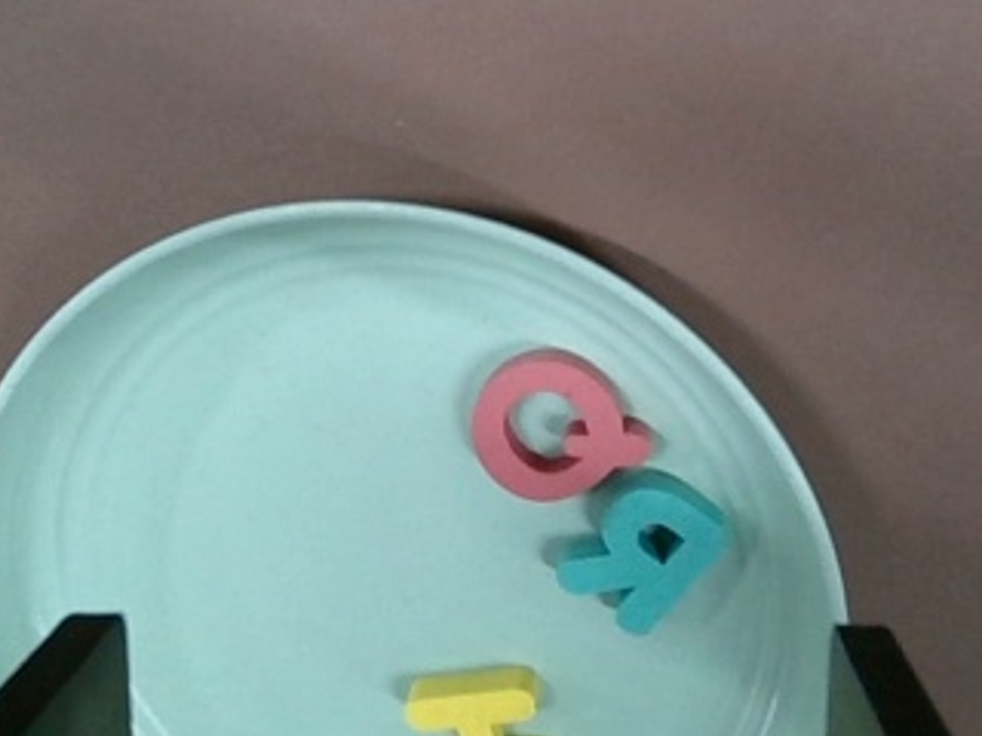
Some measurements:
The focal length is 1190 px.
Operator: remaining fingertip advance to the mint green plate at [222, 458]? In mm, please.
Robot: 113
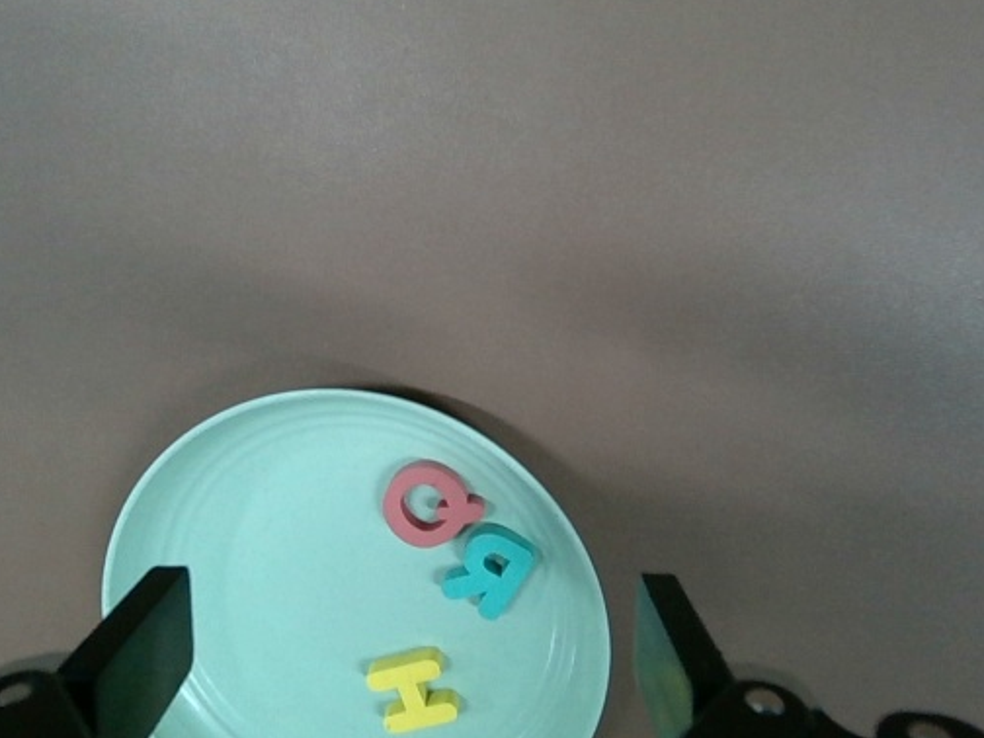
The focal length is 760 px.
Operator: remaining fingertip advance to the mint green plate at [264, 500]? In mm, please.
Robot: 140
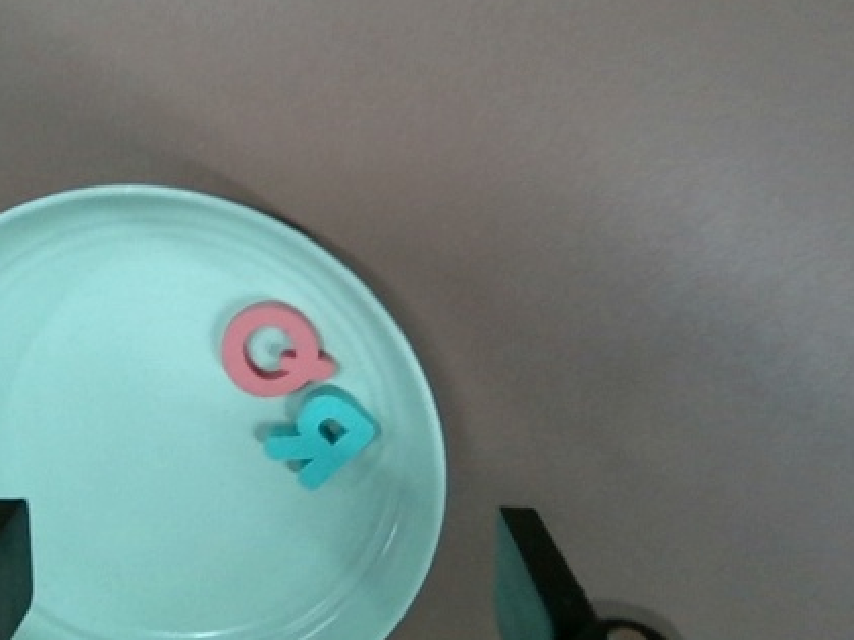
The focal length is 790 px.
Operator: remaining fingertip advance to the mint green plate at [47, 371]? In mm, please.
Robot: 117
